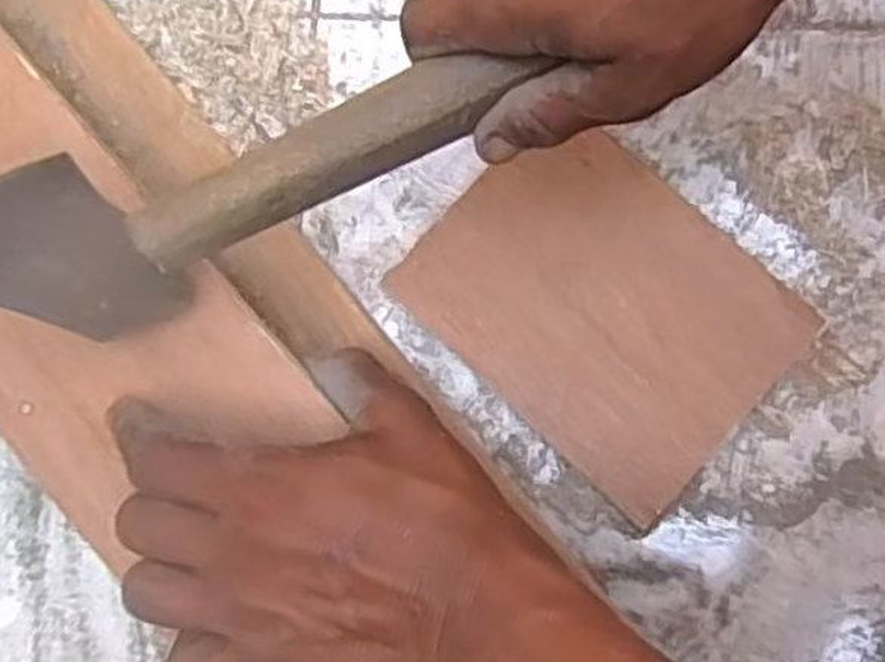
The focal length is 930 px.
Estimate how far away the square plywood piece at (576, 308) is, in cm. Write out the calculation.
Opposite edges: (464, 191), (735, 434)
Physical size ≈ 16.2 cm
Size in the image = √((735 - 464)² + (434 - 191)²) = 364 px
Depth = focal length × physical size / size in the image = 930 × 16.2 / 364 = 41.4 cm
